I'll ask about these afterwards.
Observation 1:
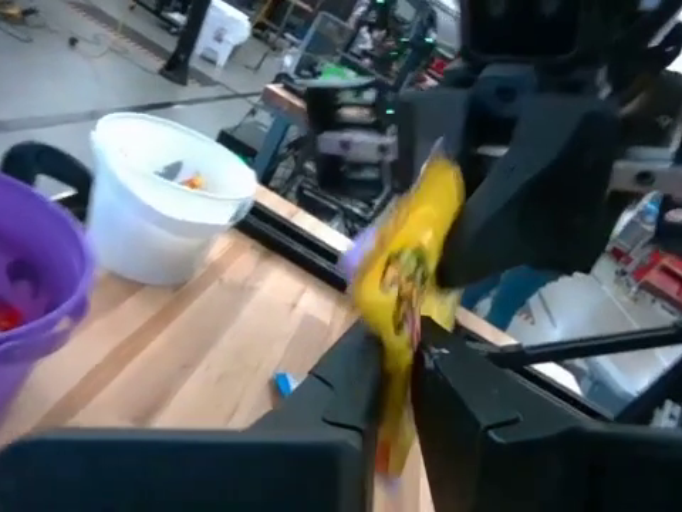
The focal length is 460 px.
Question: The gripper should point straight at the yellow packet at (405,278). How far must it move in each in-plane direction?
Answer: Right 0 millimeters; up 19 millimeters.

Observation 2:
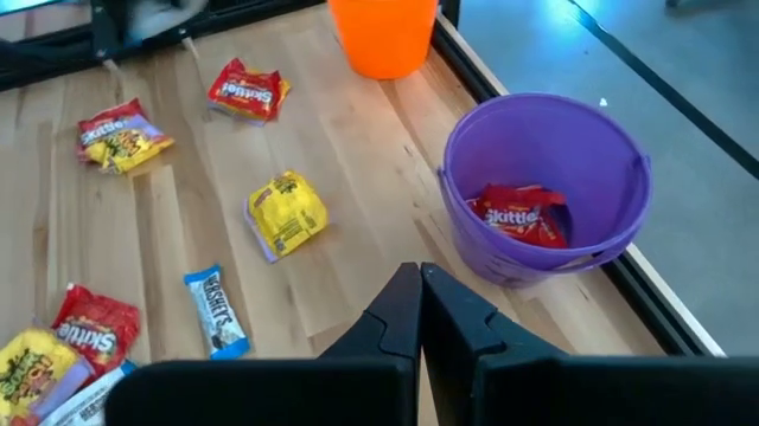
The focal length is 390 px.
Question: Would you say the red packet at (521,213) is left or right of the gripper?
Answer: Right.

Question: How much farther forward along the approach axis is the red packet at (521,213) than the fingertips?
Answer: About 240 millimeters.

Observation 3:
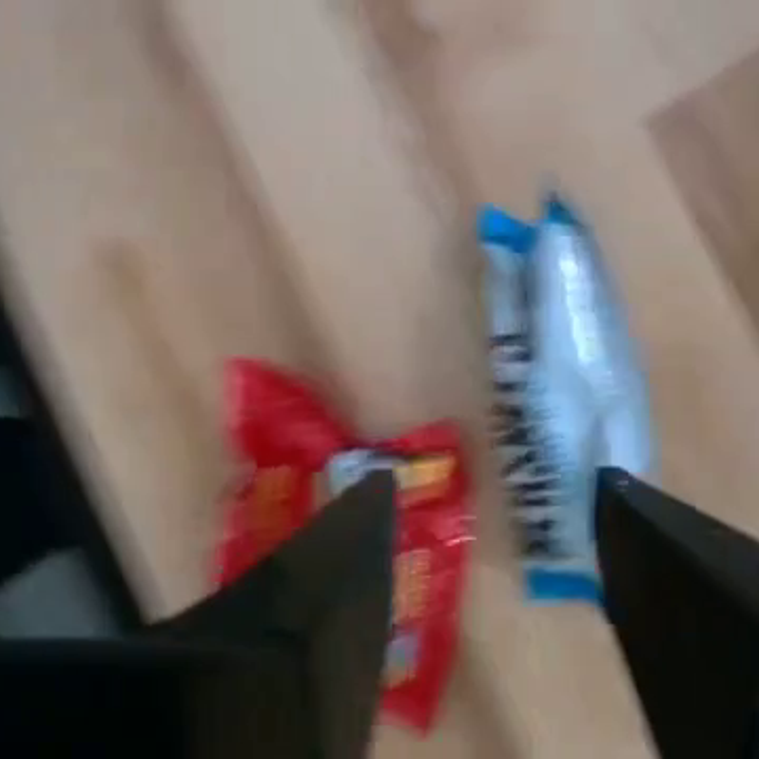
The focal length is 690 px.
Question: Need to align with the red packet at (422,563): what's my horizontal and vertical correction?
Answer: Left 15 millimeters; down 40 millimeters.

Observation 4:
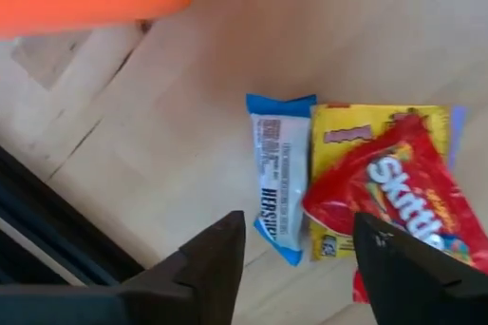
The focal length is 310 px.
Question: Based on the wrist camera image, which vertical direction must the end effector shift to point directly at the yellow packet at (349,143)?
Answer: Up.

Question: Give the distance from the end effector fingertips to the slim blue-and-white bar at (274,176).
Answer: About 42 millimeters.

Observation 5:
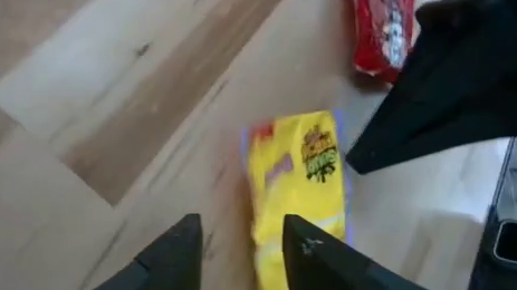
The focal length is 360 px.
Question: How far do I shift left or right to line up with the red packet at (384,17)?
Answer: Right 75 millimeters.

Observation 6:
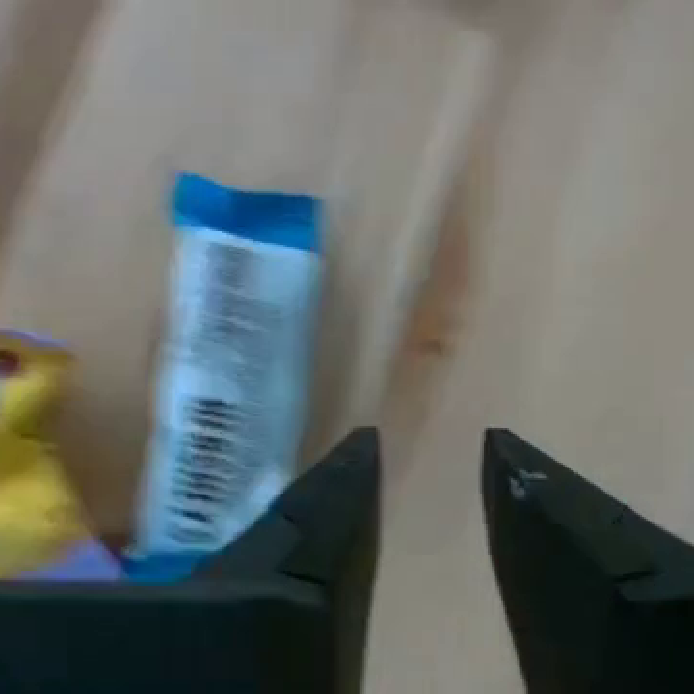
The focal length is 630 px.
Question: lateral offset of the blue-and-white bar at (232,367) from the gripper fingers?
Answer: Left 42 millimeters.

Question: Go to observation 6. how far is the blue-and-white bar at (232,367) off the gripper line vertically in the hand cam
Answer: Up 7 millimeters.

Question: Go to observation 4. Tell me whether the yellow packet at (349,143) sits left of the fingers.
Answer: No.

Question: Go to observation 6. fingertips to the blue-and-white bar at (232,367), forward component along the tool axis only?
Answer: About 27 millimeters.

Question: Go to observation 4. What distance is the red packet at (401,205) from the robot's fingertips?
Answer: About 56 millimeters.

